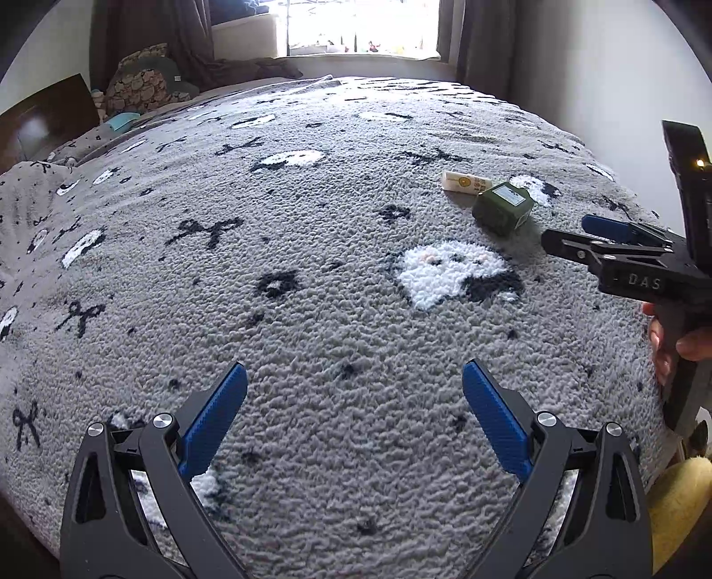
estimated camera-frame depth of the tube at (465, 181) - 24 centimeters.
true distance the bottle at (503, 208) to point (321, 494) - 23 centimeters.
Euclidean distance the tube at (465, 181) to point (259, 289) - 21 centimeters.
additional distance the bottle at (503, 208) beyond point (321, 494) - 10 centimeters.
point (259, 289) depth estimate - 17 centimeters.
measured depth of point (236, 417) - 12 centimeters.
